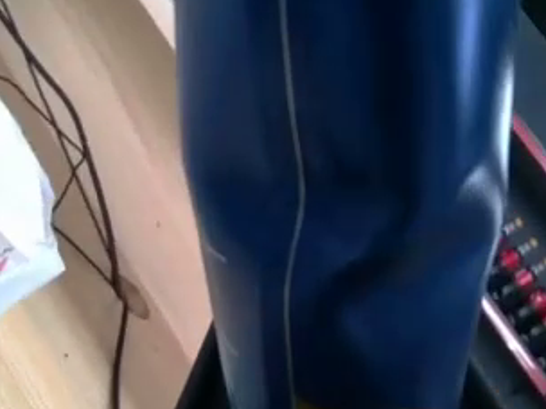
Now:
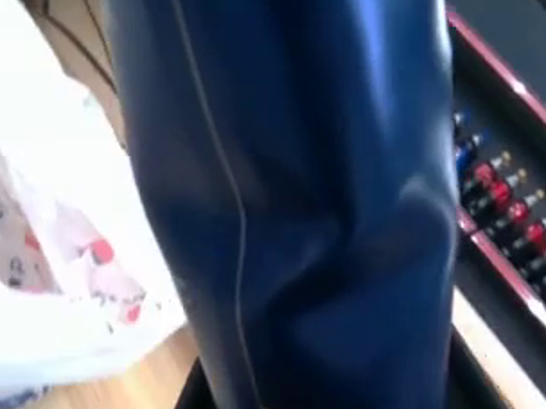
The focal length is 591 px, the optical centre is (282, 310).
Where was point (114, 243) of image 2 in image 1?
out of view
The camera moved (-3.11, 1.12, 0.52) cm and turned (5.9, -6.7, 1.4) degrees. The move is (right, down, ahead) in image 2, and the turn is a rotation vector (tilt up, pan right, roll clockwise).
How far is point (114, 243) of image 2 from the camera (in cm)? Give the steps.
Match in image 1: out of view, so can't triangulate
Depth ≈ 33.5 cm
